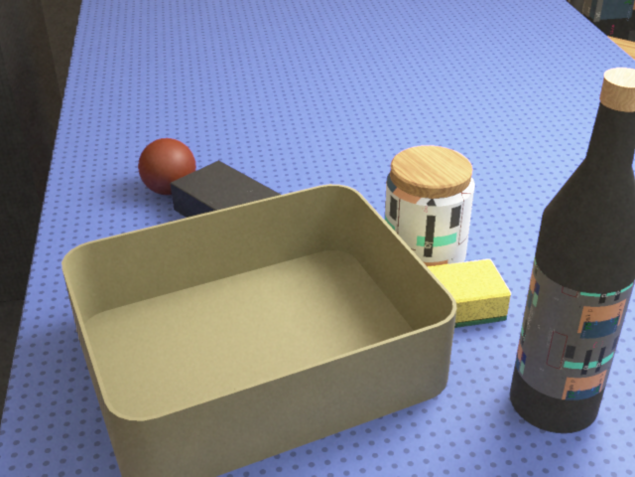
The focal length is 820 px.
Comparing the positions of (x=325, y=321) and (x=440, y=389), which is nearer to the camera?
(x=440, y=389)

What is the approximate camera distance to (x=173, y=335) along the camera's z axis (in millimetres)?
773

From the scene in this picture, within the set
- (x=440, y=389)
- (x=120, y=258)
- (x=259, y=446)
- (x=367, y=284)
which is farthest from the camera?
(x=367, y=284)

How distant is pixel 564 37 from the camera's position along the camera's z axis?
136.2cm

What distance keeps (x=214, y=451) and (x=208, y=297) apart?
0.218 metres

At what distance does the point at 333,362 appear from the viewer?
2.064 feet

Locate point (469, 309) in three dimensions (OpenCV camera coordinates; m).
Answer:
(0.144, 0.067, 0.769)

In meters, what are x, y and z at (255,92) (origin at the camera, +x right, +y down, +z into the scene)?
(-0.090, -0.212, 1.196)

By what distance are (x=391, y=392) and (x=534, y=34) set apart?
0.892 metres

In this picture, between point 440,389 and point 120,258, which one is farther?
point 120,258

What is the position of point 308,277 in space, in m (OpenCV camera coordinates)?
(-0.010, 0.040, 0.841)

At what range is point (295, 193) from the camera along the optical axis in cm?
82.0

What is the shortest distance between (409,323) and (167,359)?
0.747ft

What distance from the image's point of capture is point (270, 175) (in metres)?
1.010

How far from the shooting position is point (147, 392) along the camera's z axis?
28.13 inches

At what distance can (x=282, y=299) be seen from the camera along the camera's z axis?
0.813 metres

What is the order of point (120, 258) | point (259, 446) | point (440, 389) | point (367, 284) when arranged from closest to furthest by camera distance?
1. point (259, 446)
2. point (440, 389)
3. point (120, 258)
4. point (367, 284)

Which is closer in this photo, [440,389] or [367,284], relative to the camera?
[440,389]

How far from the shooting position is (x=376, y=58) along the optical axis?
1295 millimetres

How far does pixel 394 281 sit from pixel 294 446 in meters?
0.200

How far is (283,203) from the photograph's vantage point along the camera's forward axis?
0.821m

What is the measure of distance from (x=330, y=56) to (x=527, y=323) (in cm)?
76.1

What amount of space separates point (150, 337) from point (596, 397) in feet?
1.313
